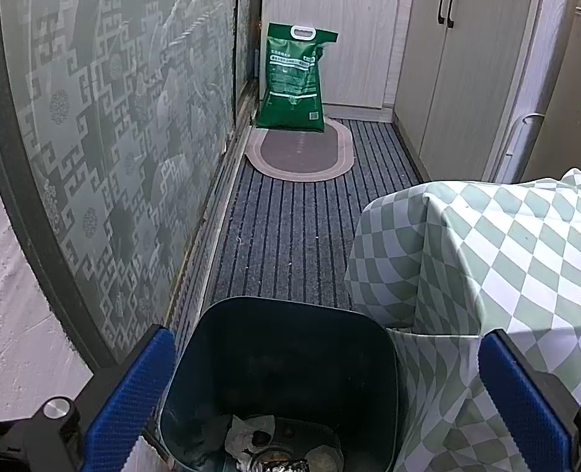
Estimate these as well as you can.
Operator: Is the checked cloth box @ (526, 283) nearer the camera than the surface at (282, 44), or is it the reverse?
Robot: The checked cloth box @ (526, 283).
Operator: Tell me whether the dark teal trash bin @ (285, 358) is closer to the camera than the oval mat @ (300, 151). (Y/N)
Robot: Y.
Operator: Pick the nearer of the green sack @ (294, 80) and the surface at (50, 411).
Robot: The surface at (50, 411).
